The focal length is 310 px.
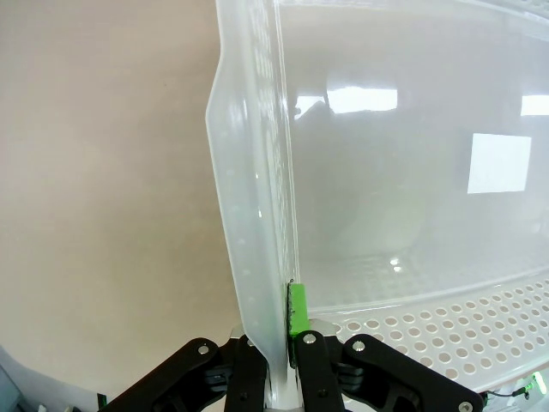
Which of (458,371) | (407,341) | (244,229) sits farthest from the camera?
(407,341)

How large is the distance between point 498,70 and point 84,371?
468mm

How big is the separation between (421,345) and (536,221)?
143 millimetres

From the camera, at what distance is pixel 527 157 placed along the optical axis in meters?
0.16

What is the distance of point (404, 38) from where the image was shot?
0.442 feet

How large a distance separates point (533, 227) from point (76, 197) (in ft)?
1.13

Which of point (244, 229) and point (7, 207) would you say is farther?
point (7, 207)

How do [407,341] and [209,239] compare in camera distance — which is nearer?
[407,341]

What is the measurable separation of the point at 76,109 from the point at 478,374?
28.4cm

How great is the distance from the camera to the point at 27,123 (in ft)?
0.56

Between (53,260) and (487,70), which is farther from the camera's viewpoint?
(53,260)

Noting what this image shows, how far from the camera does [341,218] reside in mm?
175

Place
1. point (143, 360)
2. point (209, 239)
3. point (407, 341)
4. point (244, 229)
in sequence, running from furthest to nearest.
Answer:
point (143, 360), point (209, 239), point (407, 341), point (244, 229)

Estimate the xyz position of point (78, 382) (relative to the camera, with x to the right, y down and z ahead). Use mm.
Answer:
(-250, 219, 297)

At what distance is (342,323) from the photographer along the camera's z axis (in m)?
0.18

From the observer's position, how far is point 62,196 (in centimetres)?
19.1

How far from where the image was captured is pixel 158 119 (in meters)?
0.17

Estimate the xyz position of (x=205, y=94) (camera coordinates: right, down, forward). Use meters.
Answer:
(-0.037, -0.063, 0.158)

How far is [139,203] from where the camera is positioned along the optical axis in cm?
18.8

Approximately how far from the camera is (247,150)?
0.263ft

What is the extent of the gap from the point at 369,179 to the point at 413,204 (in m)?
0.03

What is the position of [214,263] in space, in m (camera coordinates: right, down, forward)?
(-0.040, 0.035, 0.201)

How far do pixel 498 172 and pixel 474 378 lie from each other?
0.13 metres
